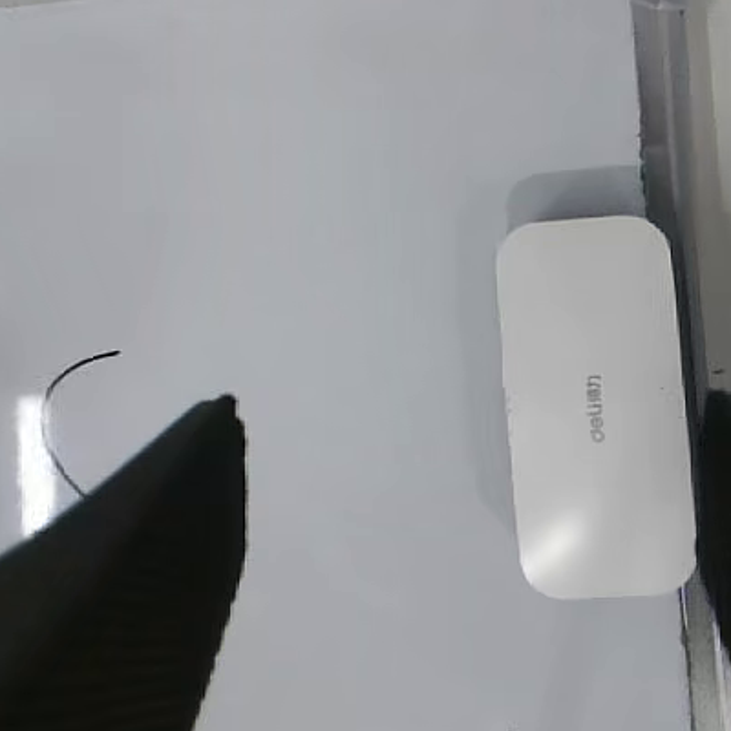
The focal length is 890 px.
What would you say the width of the white eraser is (m)? No need to be exact.
0.06m
depth of the white eraser
I need it in m. No need to be exact.
0.31m
Please tell me how long the white eraser is. I need it in m. No need to be exact.
0.13m
